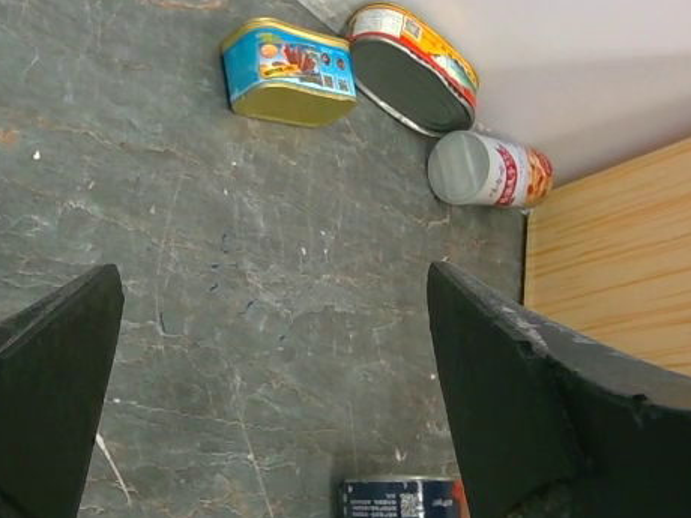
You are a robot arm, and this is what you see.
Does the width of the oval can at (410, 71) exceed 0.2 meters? no
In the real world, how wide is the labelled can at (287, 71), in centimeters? 9.6 centimeters
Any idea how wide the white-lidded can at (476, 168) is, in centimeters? 5.9 centimeters
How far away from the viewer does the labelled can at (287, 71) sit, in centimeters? 39.6 centimeters
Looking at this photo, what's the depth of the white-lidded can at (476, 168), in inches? 20.2 inches
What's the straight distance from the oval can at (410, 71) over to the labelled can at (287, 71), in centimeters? 14.6 centimeters
